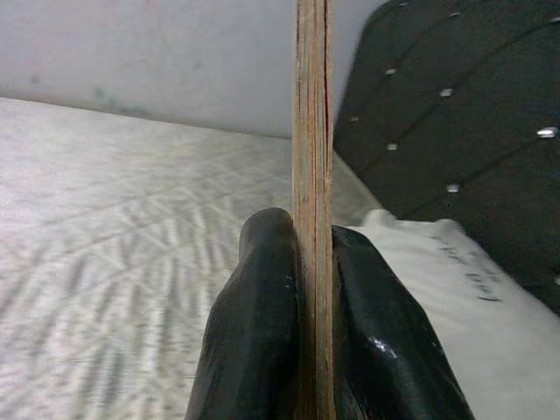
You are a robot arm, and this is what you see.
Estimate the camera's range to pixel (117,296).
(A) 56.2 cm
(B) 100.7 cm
A
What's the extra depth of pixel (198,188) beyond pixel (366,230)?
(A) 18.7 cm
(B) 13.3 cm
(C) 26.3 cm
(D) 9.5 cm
C
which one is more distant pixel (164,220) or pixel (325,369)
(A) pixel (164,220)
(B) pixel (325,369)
A
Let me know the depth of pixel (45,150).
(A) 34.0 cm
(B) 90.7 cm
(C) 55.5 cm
B
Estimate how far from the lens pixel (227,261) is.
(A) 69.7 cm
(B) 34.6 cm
A
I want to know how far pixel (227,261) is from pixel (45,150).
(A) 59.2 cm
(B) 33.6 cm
A
